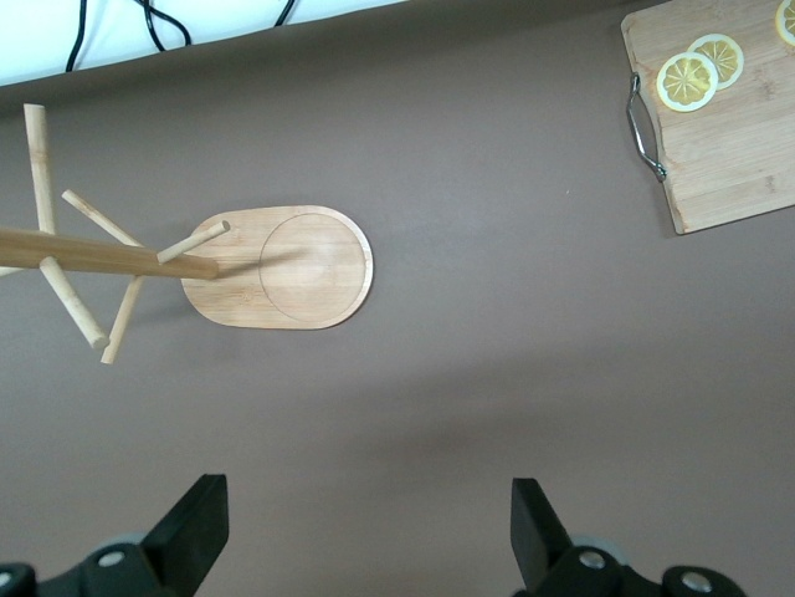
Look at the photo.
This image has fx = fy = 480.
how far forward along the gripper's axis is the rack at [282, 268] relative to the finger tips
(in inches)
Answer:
That'd be 14.9 inches.
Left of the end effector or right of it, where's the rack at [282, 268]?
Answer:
Left for the rack at [282, 268].
